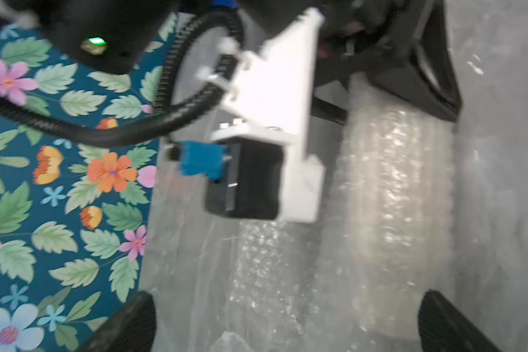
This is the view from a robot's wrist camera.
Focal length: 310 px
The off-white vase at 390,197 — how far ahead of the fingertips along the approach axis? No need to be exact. 9 cm.
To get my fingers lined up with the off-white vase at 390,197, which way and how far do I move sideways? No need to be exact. Right by 6 cm.
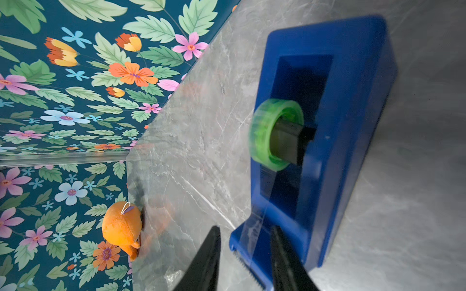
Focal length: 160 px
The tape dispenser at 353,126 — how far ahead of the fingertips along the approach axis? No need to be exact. 1 cm.
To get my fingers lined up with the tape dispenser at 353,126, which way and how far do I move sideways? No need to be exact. Right by 5 cm.
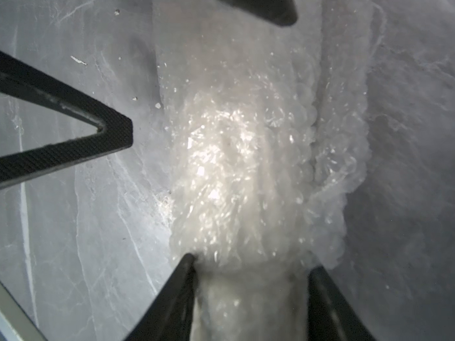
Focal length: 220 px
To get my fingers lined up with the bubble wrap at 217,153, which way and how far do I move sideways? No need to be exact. Left by 1 cm.
